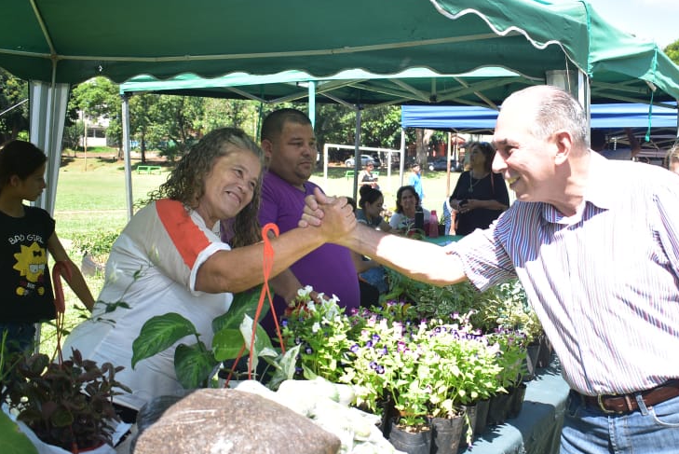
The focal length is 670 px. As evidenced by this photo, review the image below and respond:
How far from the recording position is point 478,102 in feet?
27.0

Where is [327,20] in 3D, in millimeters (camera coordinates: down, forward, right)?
(-1005, 3363, -53)

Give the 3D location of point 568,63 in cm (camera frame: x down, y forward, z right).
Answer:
(-78, 317, 110)

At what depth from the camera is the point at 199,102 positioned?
49204 mm

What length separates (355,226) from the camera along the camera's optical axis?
7.63 feet

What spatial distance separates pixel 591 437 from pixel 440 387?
48cm

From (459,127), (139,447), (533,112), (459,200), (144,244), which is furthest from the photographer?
(459,127)

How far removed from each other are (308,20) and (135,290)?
184cm

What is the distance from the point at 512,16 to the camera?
2461 mm

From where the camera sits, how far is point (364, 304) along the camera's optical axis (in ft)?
12.3

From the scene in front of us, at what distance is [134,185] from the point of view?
101ft

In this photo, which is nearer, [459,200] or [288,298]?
[288,298]

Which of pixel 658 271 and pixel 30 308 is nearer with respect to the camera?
pixel 658 271

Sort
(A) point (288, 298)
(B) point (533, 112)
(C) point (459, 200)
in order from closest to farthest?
(B) point (533, 112) < (A) point (288, 298) < (C) point (459, 200)

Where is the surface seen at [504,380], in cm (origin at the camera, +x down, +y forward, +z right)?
(55, 234, 59)

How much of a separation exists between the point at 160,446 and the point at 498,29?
1764 mm

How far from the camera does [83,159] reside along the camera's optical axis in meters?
49.5

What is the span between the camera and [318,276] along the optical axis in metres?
2.97

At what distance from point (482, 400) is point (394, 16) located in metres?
1.74

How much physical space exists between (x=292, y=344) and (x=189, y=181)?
623 mm

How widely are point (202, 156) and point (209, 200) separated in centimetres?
15

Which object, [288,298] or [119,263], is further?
[288,298]

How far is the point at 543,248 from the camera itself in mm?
1918
